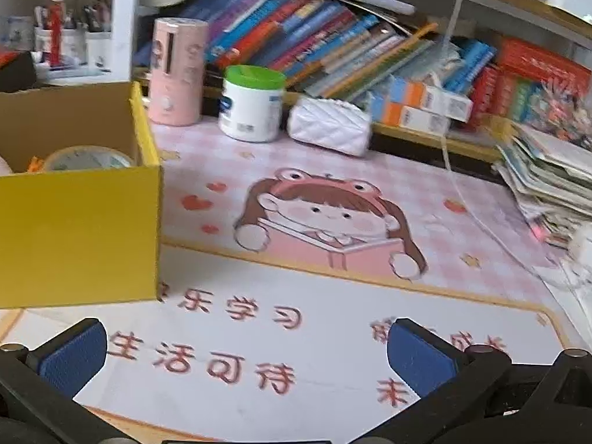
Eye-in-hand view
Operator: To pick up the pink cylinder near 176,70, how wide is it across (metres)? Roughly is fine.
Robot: 0.08 m
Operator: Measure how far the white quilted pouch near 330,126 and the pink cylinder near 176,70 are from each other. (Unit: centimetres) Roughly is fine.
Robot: 25 cm
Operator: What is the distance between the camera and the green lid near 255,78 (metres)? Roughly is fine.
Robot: 0.62 m
